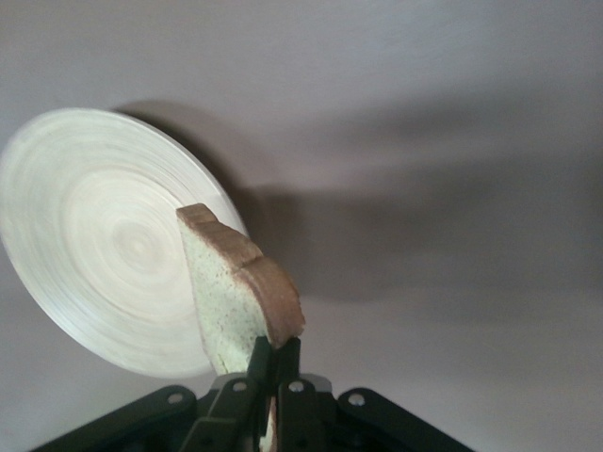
the camera and pixel x=154, y=205 less than 0.7 m apart? Answer in JSON.
=> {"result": true}
How far apart, point to point, are pixel x=264, y=435 and pixel x=308, y=394 (m)? No need to be exact. Answer in JSON.
=> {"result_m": 0.03}
Let me know the depth of pixel x=264, y=435. Measure in m. No need to be exact. Answer in JSON.
=> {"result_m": 0.13}
